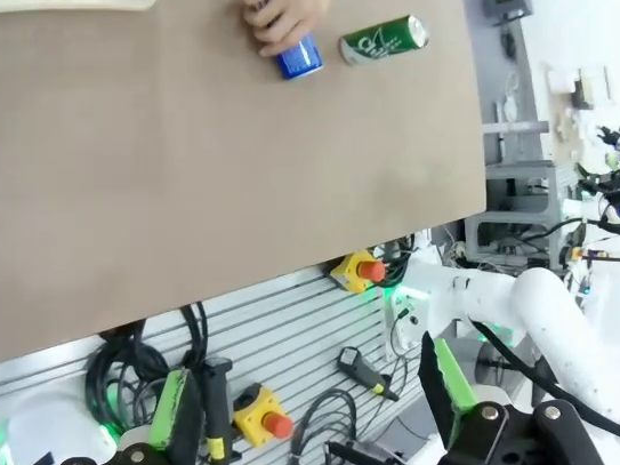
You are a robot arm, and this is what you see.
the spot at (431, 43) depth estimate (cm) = 77.7
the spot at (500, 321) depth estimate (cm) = 79.2
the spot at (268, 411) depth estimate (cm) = 64.9
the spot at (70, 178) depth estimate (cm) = 35.6
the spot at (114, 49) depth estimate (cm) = 37.3
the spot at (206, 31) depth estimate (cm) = 44.5
